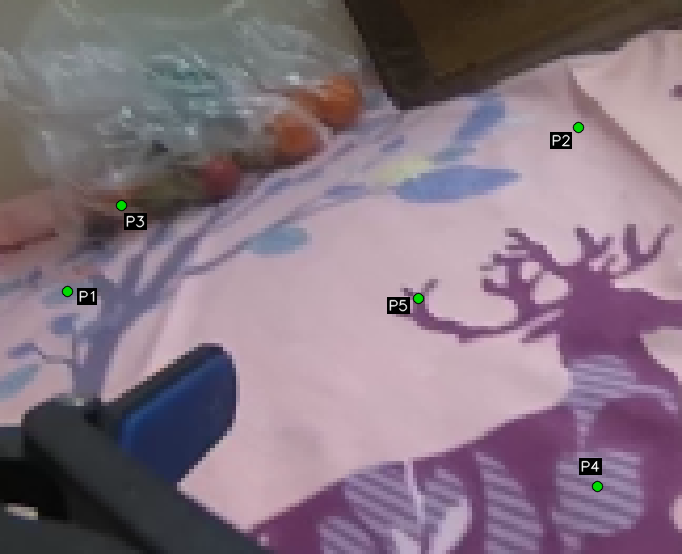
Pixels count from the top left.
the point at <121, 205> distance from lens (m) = 0.499
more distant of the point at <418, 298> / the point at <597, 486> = point at <418, 298>
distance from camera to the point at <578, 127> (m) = 0.354
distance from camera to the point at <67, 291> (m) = 0.458
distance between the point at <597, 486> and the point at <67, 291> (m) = 0.366
